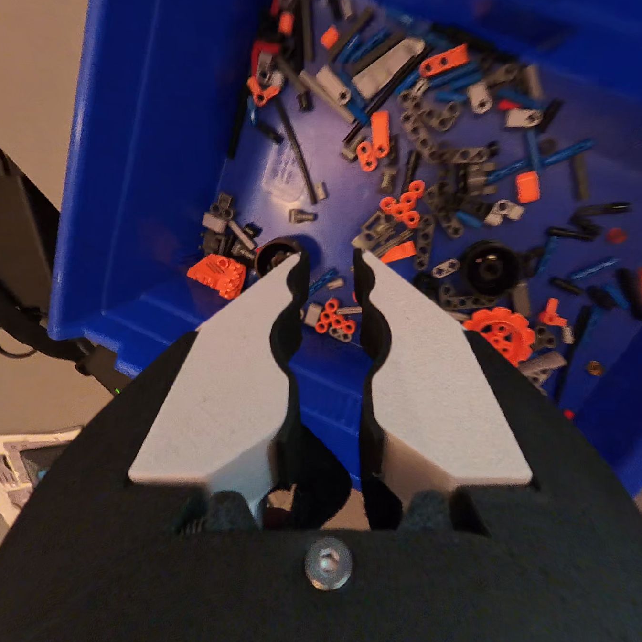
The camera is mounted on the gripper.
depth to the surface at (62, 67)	9.5 inches
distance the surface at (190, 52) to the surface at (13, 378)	14.3 inches
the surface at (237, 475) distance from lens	2.7 inches
